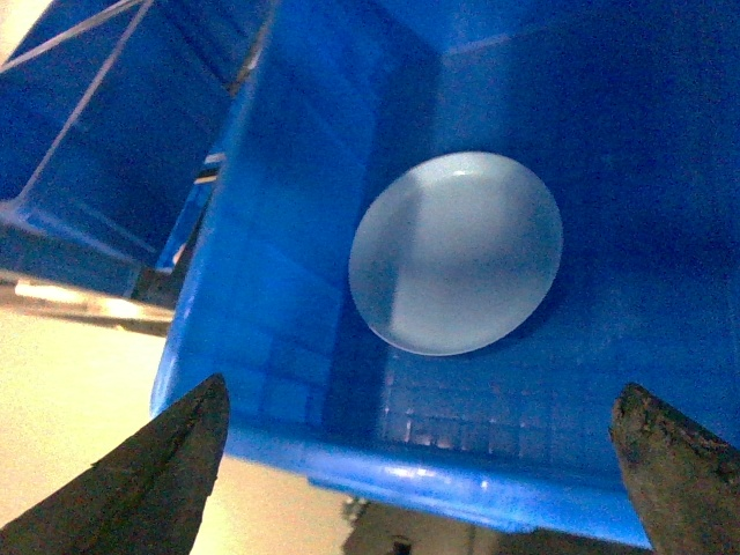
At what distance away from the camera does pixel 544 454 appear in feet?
1.025

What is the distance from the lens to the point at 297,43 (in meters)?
0.397

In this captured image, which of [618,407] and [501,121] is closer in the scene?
[618,407]

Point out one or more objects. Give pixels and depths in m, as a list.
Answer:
- blue tray [509,399]: 0.335 m

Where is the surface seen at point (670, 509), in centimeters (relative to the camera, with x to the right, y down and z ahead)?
(5.2, 3.9, 8.2)

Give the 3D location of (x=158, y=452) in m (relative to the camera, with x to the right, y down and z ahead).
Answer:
(-0.035, 0.026, 0.073)

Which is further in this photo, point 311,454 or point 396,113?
point 396,113

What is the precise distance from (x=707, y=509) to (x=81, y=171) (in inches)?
23.93

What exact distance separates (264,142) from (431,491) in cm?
28.1

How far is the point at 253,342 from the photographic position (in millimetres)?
328

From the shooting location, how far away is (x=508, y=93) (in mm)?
432

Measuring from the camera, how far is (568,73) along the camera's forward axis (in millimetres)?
406

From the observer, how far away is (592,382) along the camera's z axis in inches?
12.35

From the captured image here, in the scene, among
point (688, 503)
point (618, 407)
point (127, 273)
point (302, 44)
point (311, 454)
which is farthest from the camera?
point (127, 273)

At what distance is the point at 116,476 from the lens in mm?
68

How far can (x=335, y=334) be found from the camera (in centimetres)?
42.1

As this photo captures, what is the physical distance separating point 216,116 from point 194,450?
692 mm

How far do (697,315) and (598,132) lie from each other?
0.548 feet
